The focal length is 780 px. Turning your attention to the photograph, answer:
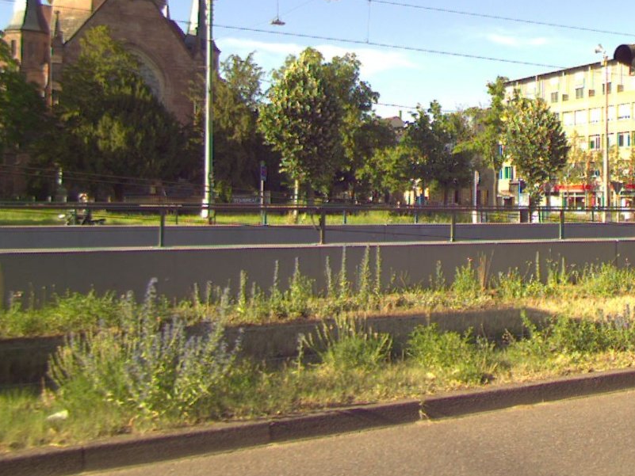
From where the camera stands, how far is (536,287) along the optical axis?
10171 millimetres

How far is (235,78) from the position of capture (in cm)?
7234

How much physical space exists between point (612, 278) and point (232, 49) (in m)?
65.6

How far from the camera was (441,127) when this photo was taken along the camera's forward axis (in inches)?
2930

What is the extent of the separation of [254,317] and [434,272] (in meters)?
2.99

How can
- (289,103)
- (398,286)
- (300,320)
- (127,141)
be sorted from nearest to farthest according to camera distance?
(300,320) < (398,286) < (289,103) < (127,141)

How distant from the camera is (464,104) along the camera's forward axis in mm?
66797

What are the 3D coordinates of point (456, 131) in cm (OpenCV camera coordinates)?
(1366, -1010, 7532)

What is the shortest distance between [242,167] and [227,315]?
6473 centimetres

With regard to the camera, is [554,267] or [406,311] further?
[554,267]

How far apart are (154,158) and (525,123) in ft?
113

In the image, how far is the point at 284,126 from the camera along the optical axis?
3545cm

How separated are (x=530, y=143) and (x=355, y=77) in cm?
3168

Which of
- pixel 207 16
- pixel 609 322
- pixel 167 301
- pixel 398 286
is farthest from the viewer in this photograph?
pixel 207 16

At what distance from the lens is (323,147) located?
3633cm

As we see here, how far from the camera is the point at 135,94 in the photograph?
6691cm

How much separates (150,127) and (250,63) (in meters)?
11.7

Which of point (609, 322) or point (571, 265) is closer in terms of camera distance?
point (609, 322)

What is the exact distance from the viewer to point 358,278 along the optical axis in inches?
365

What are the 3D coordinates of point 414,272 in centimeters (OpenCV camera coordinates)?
(132, 44, 1056)

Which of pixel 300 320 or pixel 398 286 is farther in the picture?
pixel 398 286

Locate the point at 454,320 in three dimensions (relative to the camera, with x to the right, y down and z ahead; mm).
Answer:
(1381, 791, 7750)

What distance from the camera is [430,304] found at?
929cm
